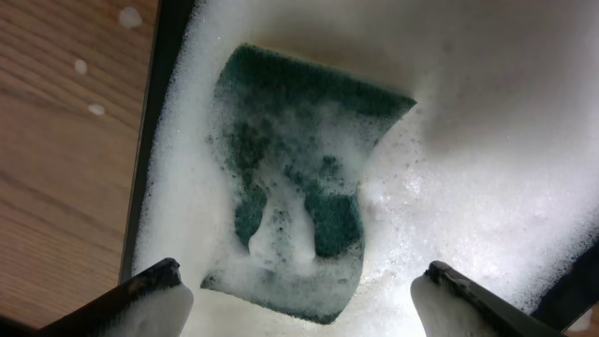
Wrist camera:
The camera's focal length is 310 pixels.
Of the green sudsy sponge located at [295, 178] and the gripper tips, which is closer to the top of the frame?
the green sudsy sponge located at [295, 178]
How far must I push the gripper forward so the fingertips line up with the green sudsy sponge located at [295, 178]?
around 0.038 m
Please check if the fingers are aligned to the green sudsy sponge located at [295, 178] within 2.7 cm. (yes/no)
yes
